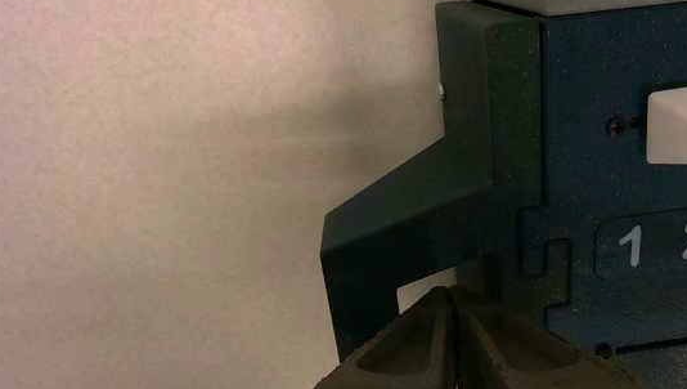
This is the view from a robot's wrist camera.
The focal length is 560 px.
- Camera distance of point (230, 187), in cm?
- 19.5 centimetres.
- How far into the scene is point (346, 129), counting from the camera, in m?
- The depth is 0.185 metres.
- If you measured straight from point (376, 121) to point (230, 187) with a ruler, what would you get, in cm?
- Around 5.4 centimetres, point to point.
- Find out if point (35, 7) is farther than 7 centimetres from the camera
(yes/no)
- Yes
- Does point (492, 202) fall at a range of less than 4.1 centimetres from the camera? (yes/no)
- No
